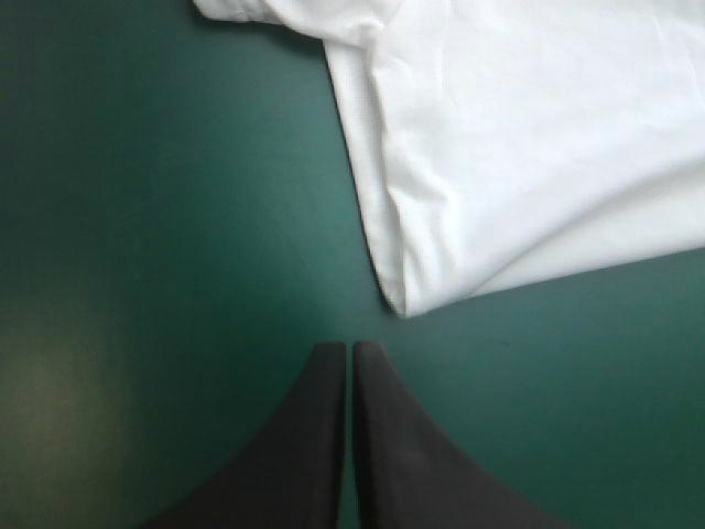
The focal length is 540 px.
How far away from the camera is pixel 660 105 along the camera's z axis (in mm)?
208

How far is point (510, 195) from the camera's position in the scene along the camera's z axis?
201 millimetres

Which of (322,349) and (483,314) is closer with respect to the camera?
(322,349)

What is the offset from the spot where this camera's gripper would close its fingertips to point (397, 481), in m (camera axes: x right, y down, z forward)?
(0.004, -0.001, -0.052)

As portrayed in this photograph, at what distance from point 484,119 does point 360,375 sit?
0.438 feet

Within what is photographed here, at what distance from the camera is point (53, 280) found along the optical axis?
0.590 feet

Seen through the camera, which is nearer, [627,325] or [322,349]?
[322,349]

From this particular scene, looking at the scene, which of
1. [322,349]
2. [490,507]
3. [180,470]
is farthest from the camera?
[180,470]

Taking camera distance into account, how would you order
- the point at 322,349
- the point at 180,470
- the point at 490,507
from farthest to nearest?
the point at 180,470, the point at 322,349, the point at 490,507

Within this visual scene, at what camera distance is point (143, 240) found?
0.605 ft

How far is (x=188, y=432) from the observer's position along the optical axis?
180 mm

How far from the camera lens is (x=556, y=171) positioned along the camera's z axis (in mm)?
204

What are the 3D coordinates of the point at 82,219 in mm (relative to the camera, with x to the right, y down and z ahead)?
(-89, -6, 183)

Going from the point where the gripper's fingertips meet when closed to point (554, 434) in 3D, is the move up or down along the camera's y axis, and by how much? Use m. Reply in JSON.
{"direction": "down", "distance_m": 0.038}

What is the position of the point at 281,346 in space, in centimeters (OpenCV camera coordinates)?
(-2.3, 3.7, 18.6)

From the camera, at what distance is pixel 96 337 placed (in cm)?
18.0

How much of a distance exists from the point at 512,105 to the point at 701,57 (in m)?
0.08

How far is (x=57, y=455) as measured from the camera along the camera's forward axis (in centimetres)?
17.4

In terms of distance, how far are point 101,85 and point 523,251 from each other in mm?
159

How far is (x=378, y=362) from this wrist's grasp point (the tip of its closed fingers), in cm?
1.8

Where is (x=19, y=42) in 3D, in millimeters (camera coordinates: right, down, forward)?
(-112, -66, 187)

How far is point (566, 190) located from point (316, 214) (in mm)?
94

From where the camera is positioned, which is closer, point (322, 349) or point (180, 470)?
point (322, 349)

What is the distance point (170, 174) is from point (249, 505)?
0.476 ft

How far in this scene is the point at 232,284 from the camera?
186 millimetres

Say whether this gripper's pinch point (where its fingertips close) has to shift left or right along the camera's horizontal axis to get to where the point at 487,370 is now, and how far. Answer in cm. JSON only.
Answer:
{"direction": "right", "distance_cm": 4.8}

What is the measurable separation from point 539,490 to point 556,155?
12.0cm
